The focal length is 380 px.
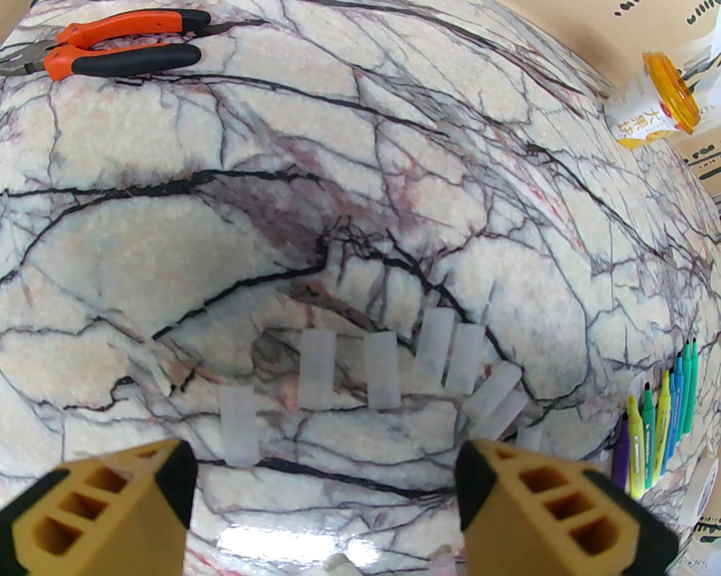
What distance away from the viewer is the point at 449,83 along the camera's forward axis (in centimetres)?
22.7

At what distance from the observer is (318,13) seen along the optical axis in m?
0.216

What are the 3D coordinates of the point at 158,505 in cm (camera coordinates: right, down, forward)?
(-3.8, 5.2, 6.5)

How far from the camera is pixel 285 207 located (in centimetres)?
18.1

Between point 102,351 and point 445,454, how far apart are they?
0.179 meters

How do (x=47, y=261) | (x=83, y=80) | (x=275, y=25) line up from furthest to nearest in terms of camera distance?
(x=275, y=25)
(x=83, y=80)
(x=47, y=261)

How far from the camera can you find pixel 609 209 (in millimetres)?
250

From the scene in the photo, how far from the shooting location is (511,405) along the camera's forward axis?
7.50 inches

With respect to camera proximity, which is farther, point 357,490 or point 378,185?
point 378,185

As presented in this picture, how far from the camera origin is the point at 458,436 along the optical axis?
17.9cm

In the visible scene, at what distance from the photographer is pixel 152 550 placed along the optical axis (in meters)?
0.058

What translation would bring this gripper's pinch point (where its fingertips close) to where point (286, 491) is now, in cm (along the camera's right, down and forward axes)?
(-1.4, 5.6, 6.3)

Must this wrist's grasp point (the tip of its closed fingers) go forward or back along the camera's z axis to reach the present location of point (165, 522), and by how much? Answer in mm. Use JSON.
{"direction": "back", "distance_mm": 25}

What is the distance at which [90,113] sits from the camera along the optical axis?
0.544 ft

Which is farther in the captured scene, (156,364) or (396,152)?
(396,152)

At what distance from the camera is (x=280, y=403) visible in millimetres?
163

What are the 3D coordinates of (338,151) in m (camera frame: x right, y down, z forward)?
(0.006, -0.067, 0.195)

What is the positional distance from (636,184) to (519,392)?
0.282m

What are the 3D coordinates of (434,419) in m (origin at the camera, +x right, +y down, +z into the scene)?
(0.055, 0.074, 0.178)

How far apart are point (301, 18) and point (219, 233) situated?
16.5cm

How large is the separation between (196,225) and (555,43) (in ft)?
1.386

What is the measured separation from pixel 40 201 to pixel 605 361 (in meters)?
0.384

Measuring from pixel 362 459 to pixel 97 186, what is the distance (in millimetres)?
190

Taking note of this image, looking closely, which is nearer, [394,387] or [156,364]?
[156,364]

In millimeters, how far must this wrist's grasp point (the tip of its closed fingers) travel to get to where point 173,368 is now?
90

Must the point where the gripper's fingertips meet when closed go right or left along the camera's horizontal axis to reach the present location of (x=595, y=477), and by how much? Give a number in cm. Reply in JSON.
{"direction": "right", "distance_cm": 6.4}

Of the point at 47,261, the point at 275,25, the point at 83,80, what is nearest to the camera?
the point at 47,261
